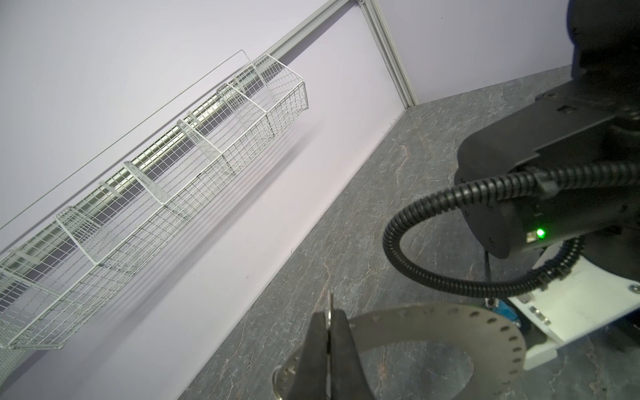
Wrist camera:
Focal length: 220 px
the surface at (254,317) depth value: 20.9 in
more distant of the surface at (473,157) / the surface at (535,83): the surface at (535,83)
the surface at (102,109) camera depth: 15.8 in
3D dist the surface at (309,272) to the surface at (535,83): 25.6 in
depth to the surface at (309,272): 20.6 in
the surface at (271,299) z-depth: 21.2 in
